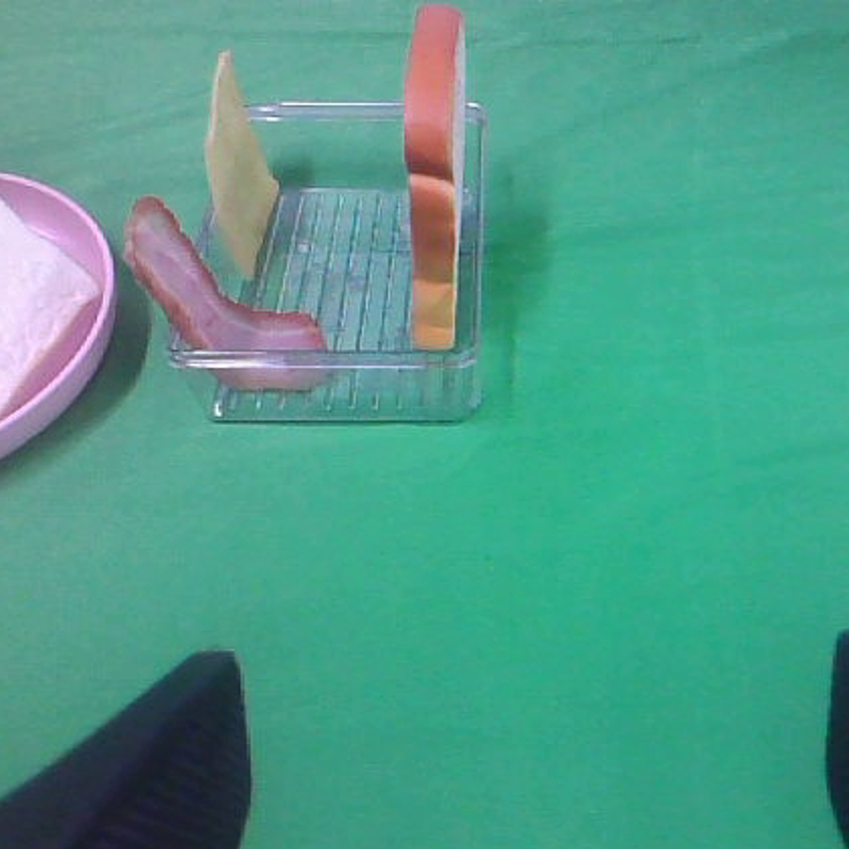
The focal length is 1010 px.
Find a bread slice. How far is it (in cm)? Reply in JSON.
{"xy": [437, 51], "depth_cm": 41.0}
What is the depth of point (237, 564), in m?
0.414
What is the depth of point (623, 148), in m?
0.599
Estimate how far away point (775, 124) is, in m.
0.616
